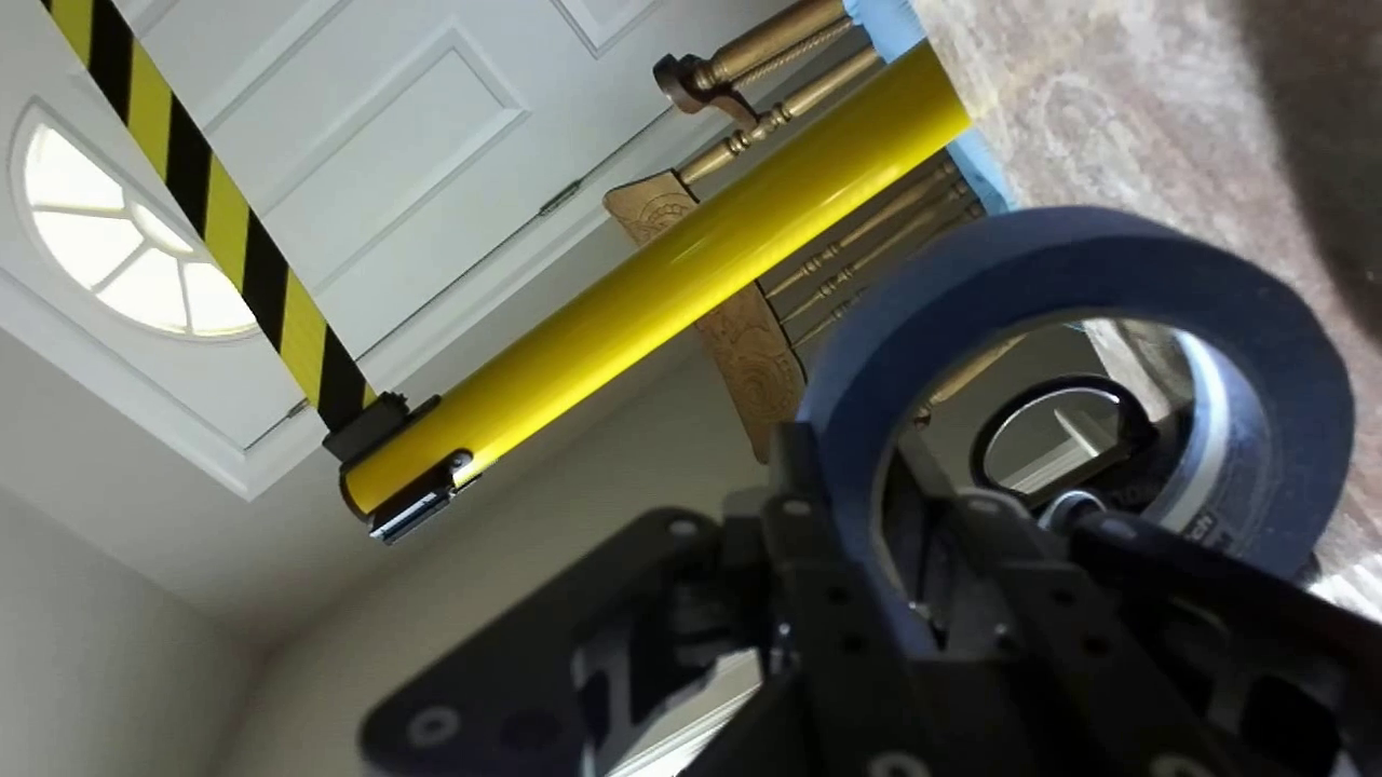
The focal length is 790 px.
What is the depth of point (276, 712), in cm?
211.2
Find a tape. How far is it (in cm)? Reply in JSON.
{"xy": [151, 111], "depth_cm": 57.6}
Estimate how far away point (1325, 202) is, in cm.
15.8
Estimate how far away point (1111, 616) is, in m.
0.094
